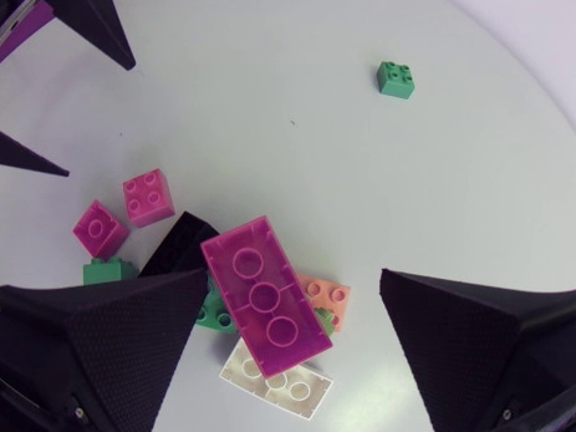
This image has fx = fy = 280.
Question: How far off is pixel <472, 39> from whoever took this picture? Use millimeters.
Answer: approx. 323 millimeters

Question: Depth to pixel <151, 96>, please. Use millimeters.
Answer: approx. 230 millimeters

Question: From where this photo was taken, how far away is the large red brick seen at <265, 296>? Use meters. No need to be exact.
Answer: approx. 0.11 meters

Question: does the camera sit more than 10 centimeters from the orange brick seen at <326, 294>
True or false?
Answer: true

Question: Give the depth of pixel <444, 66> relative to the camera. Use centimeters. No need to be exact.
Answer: approx. 28 centimeters

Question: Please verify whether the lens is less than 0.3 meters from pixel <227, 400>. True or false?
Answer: true

